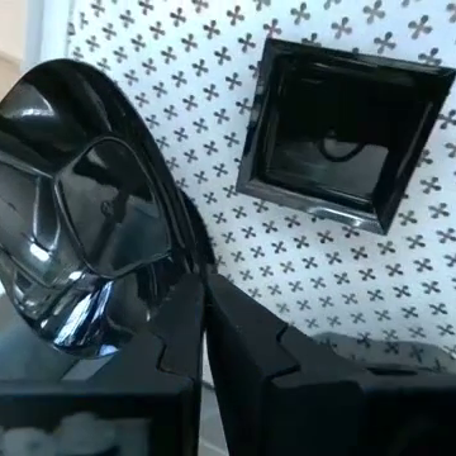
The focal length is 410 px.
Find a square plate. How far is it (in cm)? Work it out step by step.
Position in the image: (347, 105)
Edges: (251, 118), (421, 152)
Size in pixels = √((421 - 251)² + (152 - 118)²) = 173 px
Real size ≈ 6.1 cm
Distance = focal length · real size / size in pixels = 410 · 6.1 / 173 = 14.5 cm
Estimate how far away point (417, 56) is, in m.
0.14
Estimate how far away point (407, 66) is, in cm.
13.2
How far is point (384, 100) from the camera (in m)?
0.14
